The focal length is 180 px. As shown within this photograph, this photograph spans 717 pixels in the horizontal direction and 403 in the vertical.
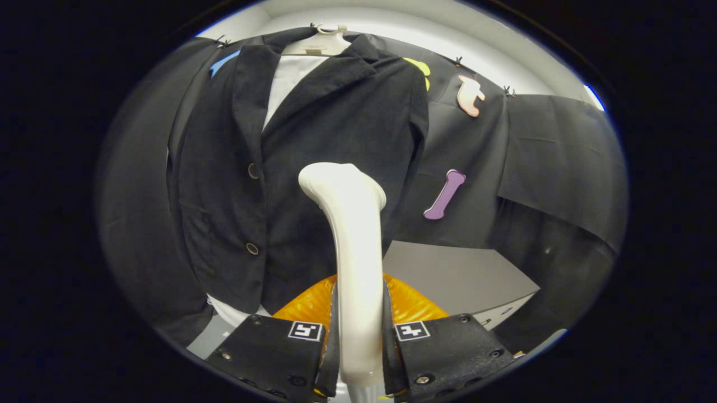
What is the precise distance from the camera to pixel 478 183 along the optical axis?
0.83 metres

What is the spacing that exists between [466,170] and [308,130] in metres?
0.84

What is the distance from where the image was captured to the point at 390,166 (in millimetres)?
238

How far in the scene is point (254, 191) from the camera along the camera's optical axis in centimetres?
20.3

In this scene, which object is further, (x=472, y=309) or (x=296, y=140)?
(x=472, y=309)

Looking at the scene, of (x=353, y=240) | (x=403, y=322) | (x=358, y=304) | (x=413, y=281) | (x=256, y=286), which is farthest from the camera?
(x=413, y=281)

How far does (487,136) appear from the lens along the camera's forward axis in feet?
2.45

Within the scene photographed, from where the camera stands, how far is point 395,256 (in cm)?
41.2

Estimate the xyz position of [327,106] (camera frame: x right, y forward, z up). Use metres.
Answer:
(-0.046, 0.200, 0.146)

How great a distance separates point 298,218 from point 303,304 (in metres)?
0.15

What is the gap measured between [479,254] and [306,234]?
22.45 inches

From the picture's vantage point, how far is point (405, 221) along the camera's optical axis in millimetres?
838

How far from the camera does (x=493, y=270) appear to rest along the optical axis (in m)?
0.41

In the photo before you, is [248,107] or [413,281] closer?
[248,107]

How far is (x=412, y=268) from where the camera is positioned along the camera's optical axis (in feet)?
1.21

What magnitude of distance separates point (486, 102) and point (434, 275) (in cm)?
104.4

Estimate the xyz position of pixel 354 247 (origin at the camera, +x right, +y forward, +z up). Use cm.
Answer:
(-0.6, 11.6, -3.3)

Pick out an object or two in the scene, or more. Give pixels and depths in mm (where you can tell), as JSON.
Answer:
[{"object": "dark corduroy jacket", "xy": [295, 142], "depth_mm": 203}, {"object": "pale hanger", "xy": [322, 43]}, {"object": "garment steamer", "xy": [353, 240], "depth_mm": 118}, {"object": "white shirt", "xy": [288, 81], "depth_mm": 183}]
